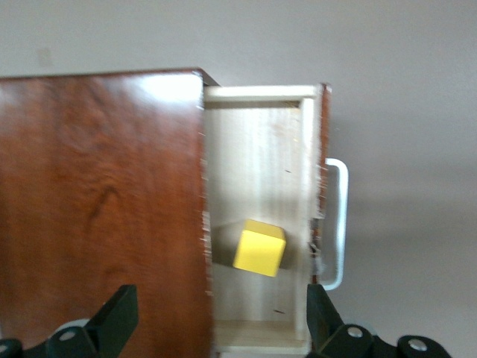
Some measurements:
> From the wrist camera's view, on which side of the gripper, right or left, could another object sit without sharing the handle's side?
Left.
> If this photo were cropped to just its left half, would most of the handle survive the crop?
No.
